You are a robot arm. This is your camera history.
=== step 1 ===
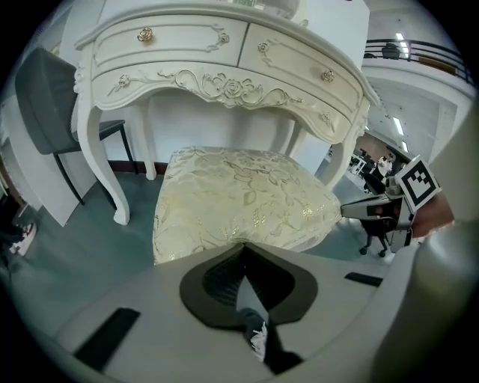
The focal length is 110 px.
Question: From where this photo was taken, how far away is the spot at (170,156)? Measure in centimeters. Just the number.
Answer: 67.9

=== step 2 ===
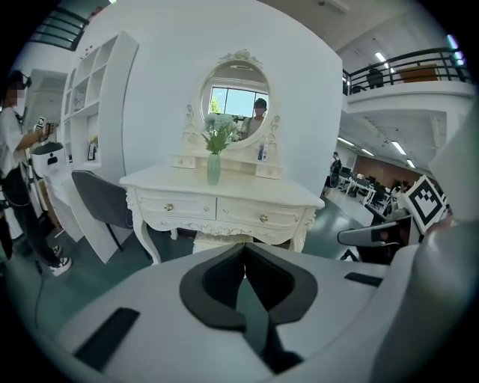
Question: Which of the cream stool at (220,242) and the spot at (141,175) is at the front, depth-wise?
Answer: spot at (141,175)

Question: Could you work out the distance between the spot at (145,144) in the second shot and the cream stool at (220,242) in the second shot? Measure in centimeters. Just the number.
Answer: 91.9

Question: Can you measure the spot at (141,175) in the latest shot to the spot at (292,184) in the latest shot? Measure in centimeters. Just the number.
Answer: 83.2

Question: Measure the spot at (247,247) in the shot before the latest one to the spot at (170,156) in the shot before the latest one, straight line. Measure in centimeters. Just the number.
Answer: 81.0

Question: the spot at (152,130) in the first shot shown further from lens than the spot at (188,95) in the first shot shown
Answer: Yes.

